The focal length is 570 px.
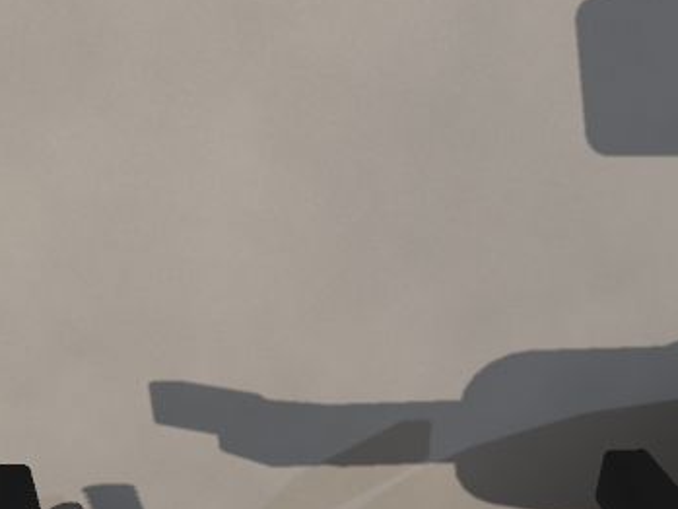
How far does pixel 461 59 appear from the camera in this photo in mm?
110

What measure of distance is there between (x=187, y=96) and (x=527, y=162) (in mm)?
70

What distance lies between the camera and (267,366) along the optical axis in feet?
0.442

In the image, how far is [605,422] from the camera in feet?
0.486

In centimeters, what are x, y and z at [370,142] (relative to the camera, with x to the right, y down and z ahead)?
(0.6, -2.3, 11.5)

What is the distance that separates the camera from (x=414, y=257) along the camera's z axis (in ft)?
0.414

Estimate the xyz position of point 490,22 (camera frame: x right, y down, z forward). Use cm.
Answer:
(2.9, -4.4, 10.8)

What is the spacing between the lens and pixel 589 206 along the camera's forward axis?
12.4 cm

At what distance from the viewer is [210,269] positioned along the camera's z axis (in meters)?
0.124

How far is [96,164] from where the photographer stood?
0.371 feet

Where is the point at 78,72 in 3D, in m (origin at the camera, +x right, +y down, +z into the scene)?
(-0.050, -0.035, 0.106)

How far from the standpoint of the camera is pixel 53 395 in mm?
134

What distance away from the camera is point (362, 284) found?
0.128m
